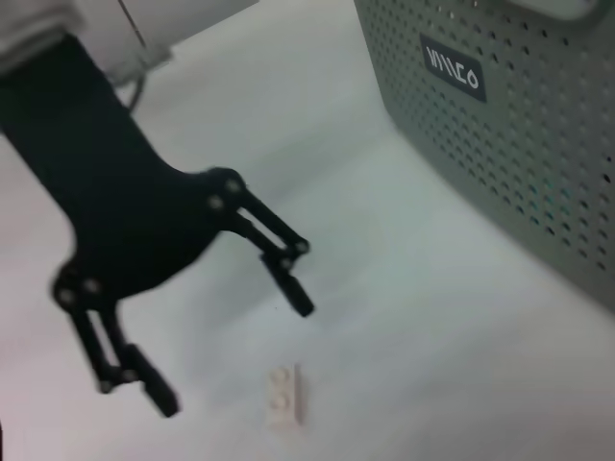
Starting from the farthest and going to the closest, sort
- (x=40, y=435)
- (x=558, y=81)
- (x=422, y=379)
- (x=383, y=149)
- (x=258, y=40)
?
(x=258, y=40)
(x=383, y=149)
(x=40, y=435)
(x=422, y=379)
(x=558, y=81)

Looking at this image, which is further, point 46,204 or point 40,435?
point 46,204

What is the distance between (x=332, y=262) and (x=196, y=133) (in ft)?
0.79

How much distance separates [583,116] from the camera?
0.705ft

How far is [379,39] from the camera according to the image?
1.220 feet

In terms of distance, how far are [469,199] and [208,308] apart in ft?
0.58

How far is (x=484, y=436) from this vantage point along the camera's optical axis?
0.26m

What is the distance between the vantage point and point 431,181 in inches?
15.37

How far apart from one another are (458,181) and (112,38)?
55.2 centimetres

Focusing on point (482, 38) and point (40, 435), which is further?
point (40, 435)

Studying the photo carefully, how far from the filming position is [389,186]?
15.77 inches

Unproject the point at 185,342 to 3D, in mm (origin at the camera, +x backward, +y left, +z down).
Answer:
(-359, 78, 67)

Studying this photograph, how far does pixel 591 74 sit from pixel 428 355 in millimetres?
157

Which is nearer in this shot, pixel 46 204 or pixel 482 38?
pixel 482 38

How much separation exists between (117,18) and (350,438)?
0.63 m

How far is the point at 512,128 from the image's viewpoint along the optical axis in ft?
0.87

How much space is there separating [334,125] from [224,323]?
19.9 centimetres

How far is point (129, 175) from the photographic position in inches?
9.33

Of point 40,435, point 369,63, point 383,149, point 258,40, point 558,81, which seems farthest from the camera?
point 258,40

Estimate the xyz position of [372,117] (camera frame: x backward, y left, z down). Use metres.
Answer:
(-0.466, -0.047, -0.093)

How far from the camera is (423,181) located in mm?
393

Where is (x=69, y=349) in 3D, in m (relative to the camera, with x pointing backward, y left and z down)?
(-0.390, 0.162, 0.077)

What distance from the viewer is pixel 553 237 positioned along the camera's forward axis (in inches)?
11.16
